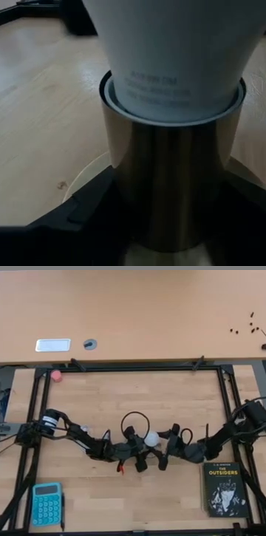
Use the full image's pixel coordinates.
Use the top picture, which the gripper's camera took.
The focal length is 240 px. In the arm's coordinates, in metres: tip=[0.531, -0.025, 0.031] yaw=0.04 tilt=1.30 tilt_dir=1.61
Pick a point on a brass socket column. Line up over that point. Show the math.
Brass socket column: at (175, 184)
Going straight down, the gripper lands at: (163, 214)
Offset right in the image ≈ 0.000 m
Offset up in the image ≈ -0.031 m (as if seen from straight overhead; perspective puts the point's pixel above the landing spot)
Image right, in the arm's axes = (cos(yaw), sin(yaw)) = (cos(0.04), sin(0.04)) = (0.999, 0.040)
Image up, in the arm's axes = (-sin(yaw), cos(yaw)) = (-0.040, 0.999)
Move = offset right × image right + offset up × image up = 0.000 × (0.999, 0.040) + (-0.031) × (-0.040, 0.999) = (0.001, -0.031) m
Target = tip + move = (0.531, -0.025) + (0.001, -0.031) = (0.532, -0.056) m
Length of the move = √(0.001² + (-0.031)²) = 0.031 m
Lined up to begin with (within 0.02 m)? 0.031 ≥ 0.02, so no
